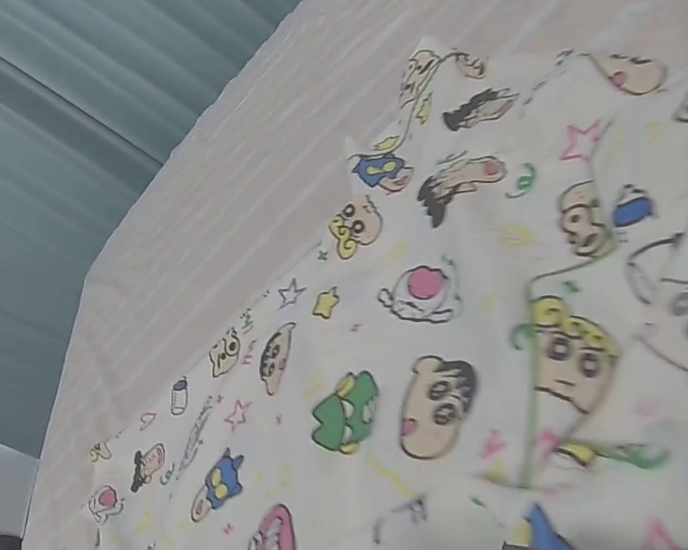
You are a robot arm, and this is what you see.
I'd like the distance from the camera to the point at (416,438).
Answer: ~20.1cm
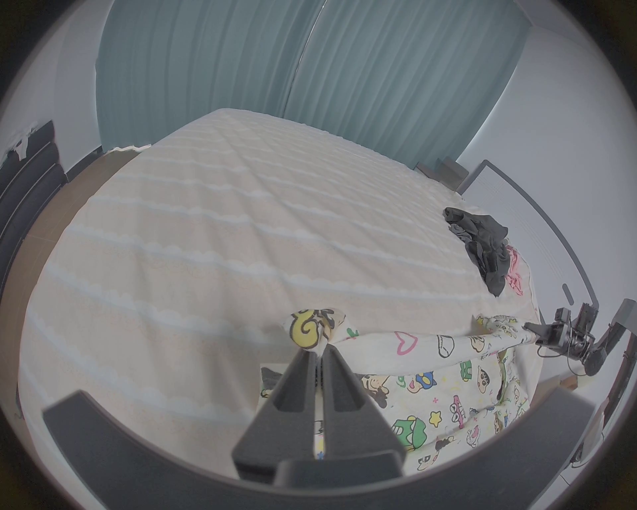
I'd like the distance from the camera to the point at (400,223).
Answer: ~41.6cm
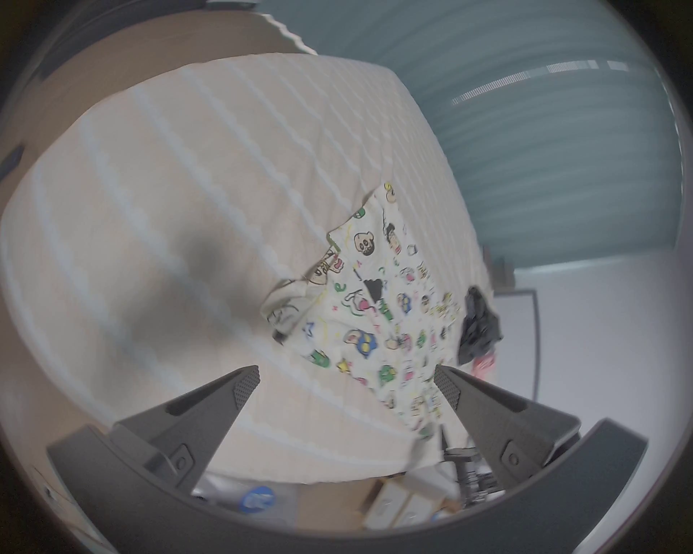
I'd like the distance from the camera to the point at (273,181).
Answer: ~20.4cm
